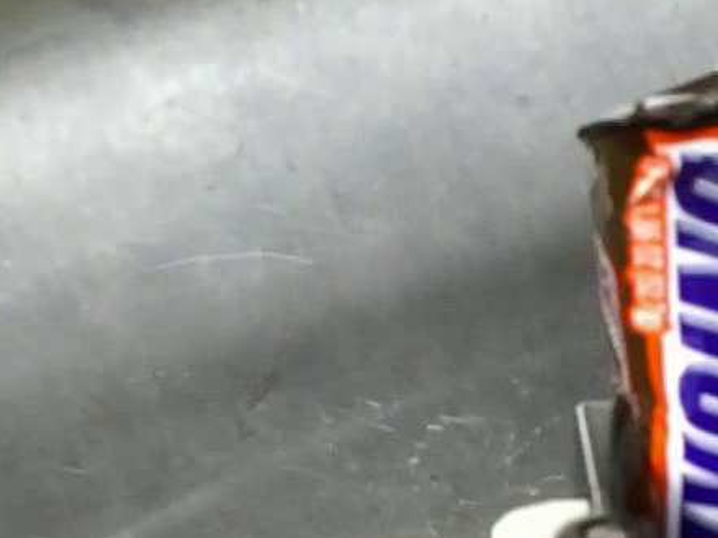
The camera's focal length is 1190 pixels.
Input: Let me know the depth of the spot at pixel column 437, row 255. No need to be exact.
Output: About 25 cm.
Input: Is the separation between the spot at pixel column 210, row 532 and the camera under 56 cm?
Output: Yes.
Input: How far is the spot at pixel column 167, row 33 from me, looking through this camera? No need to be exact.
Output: About 25 cm.
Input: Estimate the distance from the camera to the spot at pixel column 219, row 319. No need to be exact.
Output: About 26 cm.
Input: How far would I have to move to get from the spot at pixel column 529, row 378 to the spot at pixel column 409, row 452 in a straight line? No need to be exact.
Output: About 3 cm.
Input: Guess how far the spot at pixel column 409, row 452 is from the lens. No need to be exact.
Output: About 26 cm.
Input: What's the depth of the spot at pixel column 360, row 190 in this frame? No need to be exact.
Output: About 25 cm.
